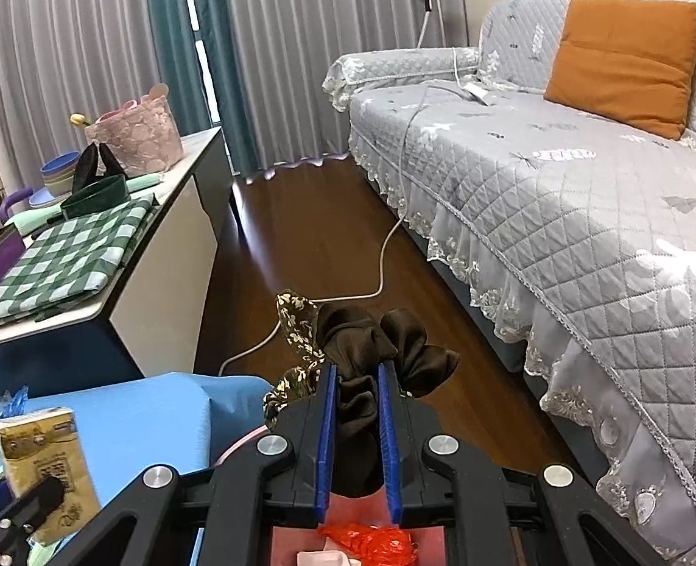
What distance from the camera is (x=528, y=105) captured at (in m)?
0.887

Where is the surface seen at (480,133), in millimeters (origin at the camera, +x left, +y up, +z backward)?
(-252, 288, -646)

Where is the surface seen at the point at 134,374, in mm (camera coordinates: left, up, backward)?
(251, -106, -378)

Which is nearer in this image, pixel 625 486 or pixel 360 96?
pixel 625 486

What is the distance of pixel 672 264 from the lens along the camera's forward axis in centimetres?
24.5

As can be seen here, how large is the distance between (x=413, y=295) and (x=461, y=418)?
0.376 metres

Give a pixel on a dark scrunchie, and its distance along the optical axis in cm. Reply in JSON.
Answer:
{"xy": [366, 372], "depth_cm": 11.8}

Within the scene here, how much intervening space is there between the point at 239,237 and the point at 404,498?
1399 mm

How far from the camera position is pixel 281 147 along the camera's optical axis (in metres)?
2.045

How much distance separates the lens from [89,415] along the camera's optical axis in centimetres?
32.9

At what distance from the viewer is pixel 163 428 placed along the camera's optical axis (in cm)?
31.5

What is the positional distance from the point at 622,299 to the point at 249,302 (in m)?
0.894

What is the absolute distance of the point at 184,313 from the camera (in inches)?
23.45

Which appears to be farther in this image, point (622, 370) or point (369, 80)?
point (369, 80)

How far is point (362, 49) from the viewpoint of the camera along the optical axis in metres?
1.822

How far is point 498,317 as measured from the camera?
562 mm

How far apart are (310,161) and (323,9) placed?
91.1 centimetres
